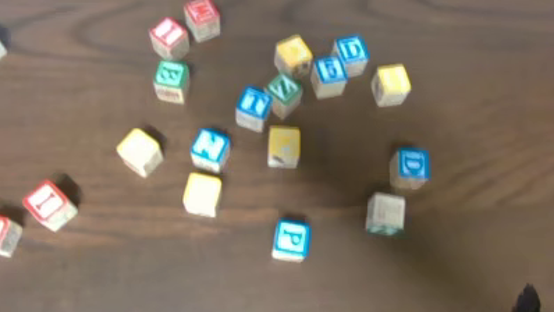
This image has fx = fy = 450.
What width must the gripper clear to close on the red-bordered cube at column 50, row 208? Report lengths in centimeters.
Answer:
The red-bordered cube at column 50, row 208: about 4.0 cm.
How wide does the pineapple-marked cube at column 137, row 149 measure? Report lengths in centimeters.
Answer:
I'd say 4.0 cm.
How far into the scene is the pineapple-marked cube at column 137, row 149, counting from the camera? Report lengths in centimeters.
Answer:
Somewhere near 43.6 cm.
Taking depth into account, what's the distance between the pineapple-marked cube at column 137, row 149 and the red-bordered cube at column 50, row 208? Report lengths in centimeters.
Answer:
Close to 9.4 cm.
